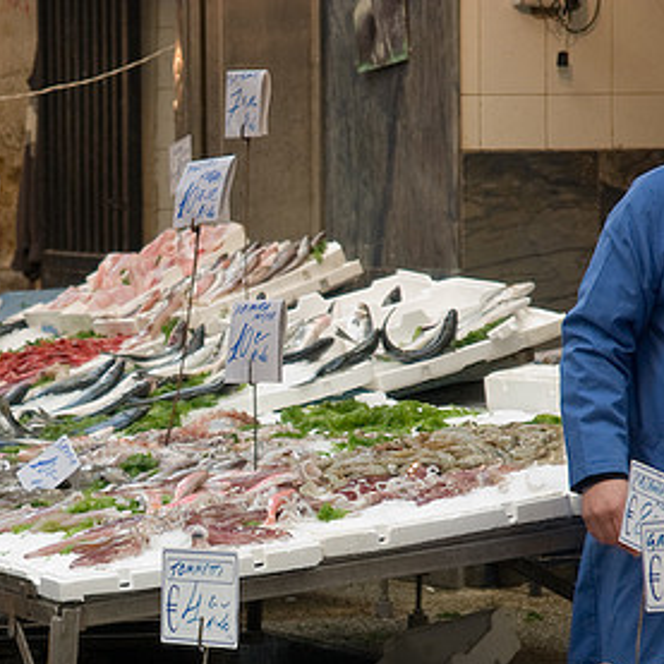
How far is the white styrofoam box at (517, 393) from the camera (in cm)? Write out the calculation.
Edge pixels: (483, 388), (560, 390)
True size ≈ 27.1 cm
Size in pixels = sqrt((560 - 483)^2 + (390 - 388)^2) = 77 px
Focal length ≈ 4250 px
Distance from the camera = focal length * true size / size in pixels = 4250 * 27.1 / 77 = 1495.8 cm
